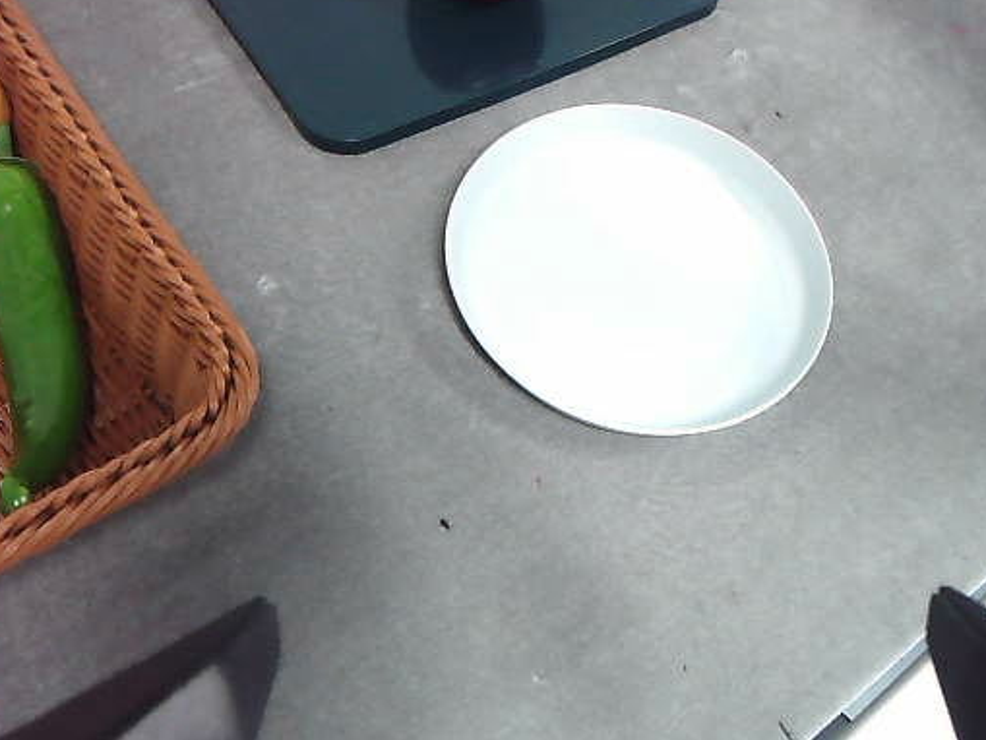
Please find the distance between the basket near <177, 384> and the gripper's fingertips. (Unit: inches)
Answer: around 10.5in
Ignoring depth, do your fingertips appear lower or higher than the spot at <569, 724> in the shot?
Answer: higher
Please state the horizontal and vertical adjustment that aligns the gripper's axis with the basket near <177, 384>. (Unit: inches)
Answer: left by 6.4in, then down by 1.5in
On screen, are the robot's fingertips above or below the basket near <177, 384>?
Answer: below
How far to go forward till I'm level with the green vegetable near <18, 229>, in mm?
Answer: around 233mm
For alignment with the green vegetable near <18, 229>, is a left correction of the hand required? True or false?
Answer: true
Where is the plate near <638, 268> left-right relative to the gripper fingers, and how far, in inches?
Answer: right by 0.6in
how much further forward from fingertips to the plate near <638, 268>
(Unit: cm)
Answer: around 32.2cm
